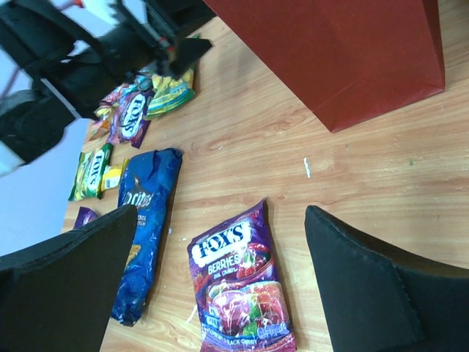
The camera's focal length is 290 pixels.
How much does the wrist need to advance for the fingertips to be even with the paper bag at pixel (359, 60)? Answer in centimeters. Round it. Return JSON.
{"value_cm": 13}
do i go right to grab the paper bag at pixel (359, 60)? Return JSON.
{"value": true}
